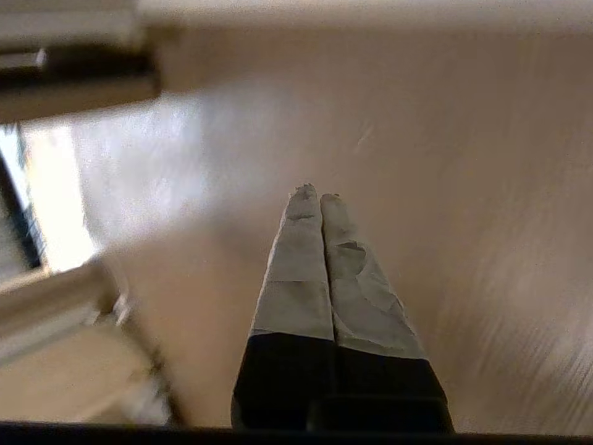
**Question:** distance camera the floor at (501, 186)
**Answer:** Roughly 28.8 centimetres from the viewpoint.

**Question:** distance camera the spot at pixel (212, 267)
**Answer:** Roughly 69.7 centimetres from the viewpoint.

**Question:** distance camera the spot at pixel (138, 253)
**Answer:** Roughly 100.4 centimetres from the viewpoint.

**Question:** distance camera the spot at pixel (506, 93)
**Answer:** Roughly 26.6 centimetres from the viewpoint.

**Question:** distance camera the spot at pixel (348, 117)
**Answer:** Roughly 36.7 centimetres from the viewpoint.

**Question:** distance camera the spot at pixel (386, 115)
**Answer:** Roughly 33.7 centimetres from the viewpoint.

